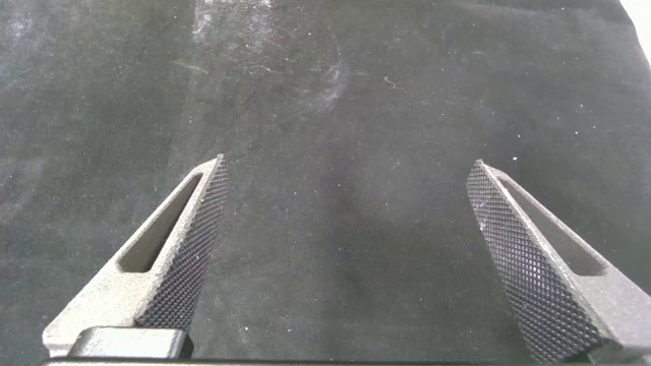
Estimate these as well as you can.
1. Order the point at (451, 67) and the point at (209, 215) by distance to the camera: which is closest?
point at (209, 215)
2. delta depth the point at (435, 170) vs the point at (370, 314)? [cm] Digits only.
3.1
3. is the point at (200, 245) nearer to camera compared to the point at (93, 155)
yep
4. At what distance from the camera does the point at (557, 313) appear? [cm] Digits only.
8.1
